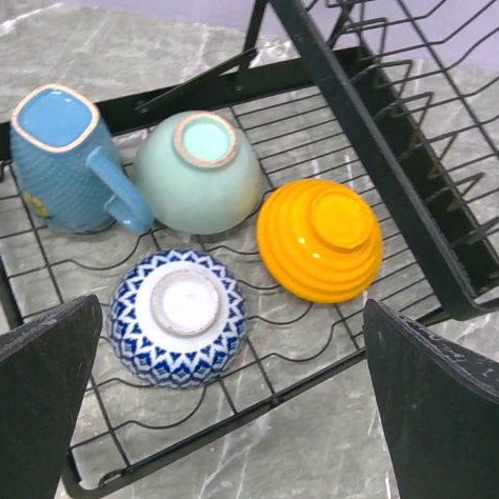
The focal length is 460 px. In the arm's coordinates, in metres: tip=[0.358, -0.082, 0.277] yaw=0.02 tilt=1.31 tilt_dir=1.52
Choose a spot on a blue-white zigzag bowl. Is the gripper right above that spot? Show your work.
Blue-white zigzag bowl: at (177, 316)
Where the gripper would land: (170, 392)
Gap right in the image ≈ -0.004 m
Gap up in the image ≈ 0.046 m
Image right, in the arm's axes = (cos(yaw), sin(yaw)) = (cos(0.02), sin(0.02)) = (1.000, 0.020)
Image up, in the arm's axes = (-sin(yaw), cos(yaw)) = (-0.020, 1.000)
Move = gap right * image right + gap up * image up = -0.004 * (1.000, 0.020) + 0.046 * (-0.020, 1.000) = (-0.005, 0.046) m
Goal = tip + move = (0.358, -0.082) + (-0.005, 0.046) = (0.353, -0.036) m
Distance to move = sqrt((-0.005)^2 + 0.046^2) = 0.046 m
Lined up (within 0.02 m)? 0.046 >= 0.02, so no
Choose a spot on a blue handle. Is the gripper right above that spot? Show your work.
Blue handle: at (127, 207)
Where the gripper would land: (170, 392)
Gap right in the image ≈ -0.048 m
Gap up in the image ≈ 0.136 m
Image right, in the arm's axes = (cos(yaw), sin(yaw)) = (cos(0.02), sin(0.02)) = (1.000, 0.020)
Image up, in the arm's axes = (-sin(yaw), cos(yaw)) = (-0.020, 1.000)
Move = gap right * image right + gap up * image up = -0.048 * (1.000, 0.020) + 0.136 * (-0.020, 1.000) = (-0.051, 0.135) m
Goal = tip + move = (0.358, -0.082) + (-0.051, 0.135) = (0.307, 0.053) m
Distance to move = sqrt((-0.051)^2 + 0.135^2) = 0.144 m
Lined up (within 0.02 m)? 0.144 >= 0.02, so no
